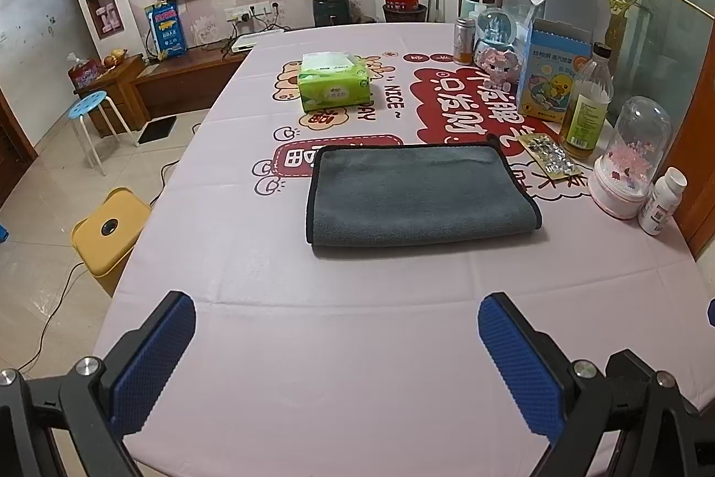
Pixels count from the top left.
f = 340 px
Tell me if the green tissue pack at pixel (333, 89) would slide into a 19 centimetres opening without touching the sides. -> Yes
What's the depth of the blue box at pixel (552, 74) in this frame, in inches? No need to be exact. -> 19 inches
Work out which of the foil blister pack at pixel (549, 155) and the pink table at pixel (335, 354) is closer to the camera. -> The pink table
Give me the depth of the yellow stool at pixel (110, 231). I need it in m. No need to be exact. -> 0.91 metres
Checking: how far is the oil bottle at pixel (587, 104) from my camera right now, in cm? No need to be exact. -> 41 centimetres
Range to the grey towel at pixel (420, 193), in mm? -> 445 millimetres
